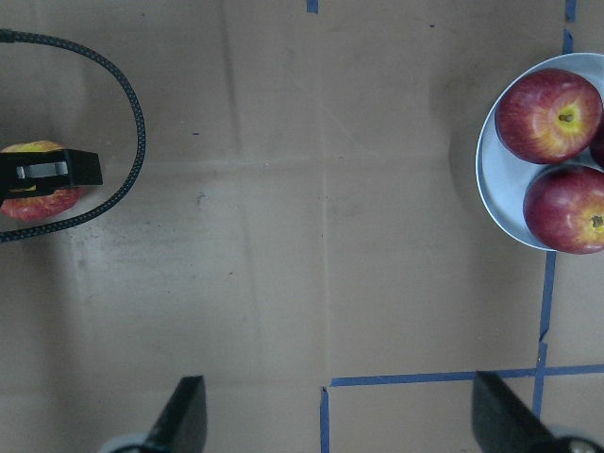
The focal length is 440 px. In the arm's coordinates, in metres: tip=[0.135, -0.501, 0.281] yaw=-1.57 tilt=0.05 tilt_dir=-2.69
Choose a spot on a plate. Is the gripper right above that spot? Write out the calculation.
Plate: at (504, 176)
Going straight down, the gripper lands at: (311, 243)
Offset right in the picture ≈ 0.186 m
Offset up in the picture ≈ 0.061 m
Picture right, in the arm's axes = (cos(yaw), sin(yaw)) = (cos(-1.57), sin(-1.57)) = (0.001, -1.000)
Picture up, in the arm's axes = (-sin(yaw), cos(yaw)) = (1.000, 0.001)
Move = offset right × picture right + offset up × picture up = 0.186 × (0.001, -1.000) + 0.061 × (1.000, 0.001) = (0.061, -0.186) m
Target = tip + move = (0.135, -0.501) + (0.061, -0.186) = (0.196, -0.687) m
Distance to move = √(0.061² + (-0.186)²) = 0.196 m
Lined up (within 0.02 m)? 0.196 ≥ 0.02, so no
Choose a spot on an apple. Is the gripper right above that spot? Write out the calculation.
Apple: at (548, 115)
Going straight down, the gripper lands at: (311, 243)
Offset right in the picture ≈ 0.188 m
Offset up in the picture ≈ 0.112 m
Picture right, in the arm's axes = (cos(yaw), sin(yaw)) = (cos(-1.57), sin(-1.57)) = (0.001, -1.000)
Picture up, in the arm's axes = (-sin(yaw), cos(yaw)) = (1.000, 0.001)
Move = offset right × picture right + offset up × picture up = 0.188 × (0.001, -1.000) + 0.112 × (1.000, 0.001) = (0.112, -0.188) m
Target = tip + move = (0.135, -0.501) + (0.112, -0.188) = (0.247, -0.689) m
Distance to move = √(0.112² + (-0.188)²) = 0.219 m
Lined up (within 0.02 m)? 0.219 ≥ 0.02, so no
